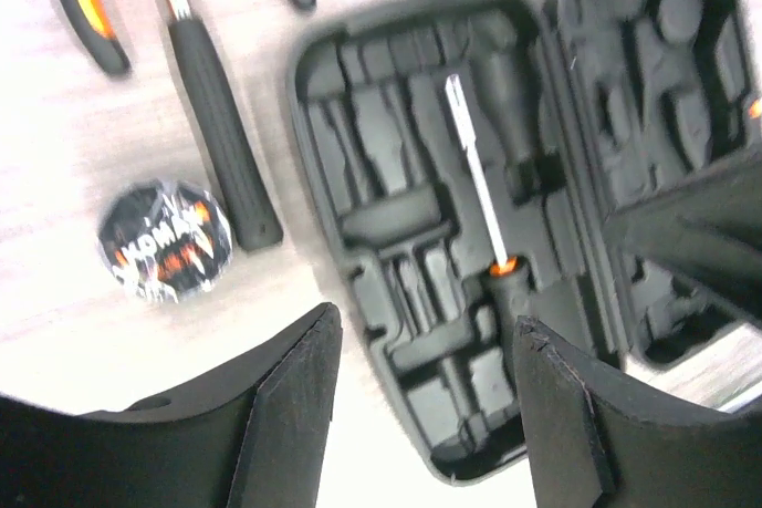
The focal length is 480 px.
Suppose a hand passes sideways just in front of the lens, blocking the screwdriver shaft @ (453, 83) earlier than the tool kit @ (599, 91). From which side, left or right, did it enter?
left
If the arm is centered on the screwdriver shaft @ (453, 83) and needs to be centered on the tool kit @ (599, 91), does it move right or left in the camera view?
right
